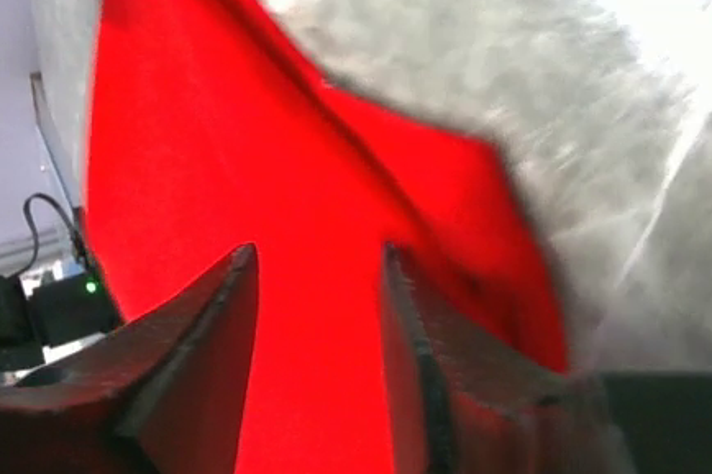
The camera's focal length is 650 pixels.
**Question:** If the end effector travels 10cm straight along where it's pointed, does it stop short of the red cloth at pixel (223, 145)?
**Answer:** no

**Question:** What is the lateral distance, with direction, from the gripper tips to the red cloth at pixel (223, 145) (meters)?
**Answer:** It's 0.035m to the left.

